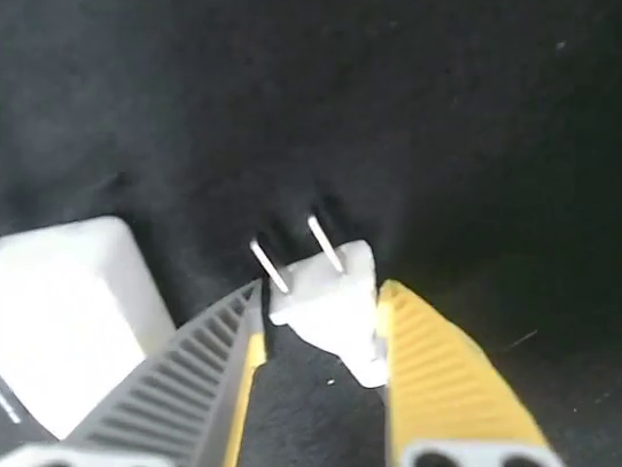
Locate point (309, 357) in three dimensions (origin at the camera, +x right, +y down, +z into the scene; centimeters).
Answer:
(0.0, 3.0, 12.9)

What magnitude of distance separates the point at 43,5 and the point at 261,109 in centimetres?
3.9

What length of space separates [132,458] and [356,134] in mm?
65

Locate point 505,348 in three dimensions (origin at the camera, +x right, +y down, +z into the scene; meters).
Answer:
(0.047, 0.028, 0.128)

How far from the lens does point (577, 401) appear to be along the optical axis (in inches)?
5.47

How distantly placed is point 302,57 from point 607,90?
5.5 centimetres

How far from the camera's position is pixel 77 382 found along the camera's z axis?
0.110 metres

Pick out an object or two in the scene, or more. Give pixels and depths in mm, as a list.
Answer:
- white block (57, 316): 99 mm
- white plug (334, 286): 108 mm
- black counter (502, 85): 93 mm

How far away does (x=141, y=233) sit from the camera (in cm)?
10.8

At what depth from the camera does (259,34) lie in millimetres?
87

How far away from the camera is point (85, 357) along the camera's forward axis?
10.6 cm

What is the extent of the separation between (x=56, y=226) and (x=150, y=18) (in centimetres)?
4.8

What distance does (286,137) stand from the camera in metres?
0.097

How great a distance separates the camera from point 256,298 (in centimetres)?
11.5

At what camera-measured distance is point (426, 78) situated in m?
0.092
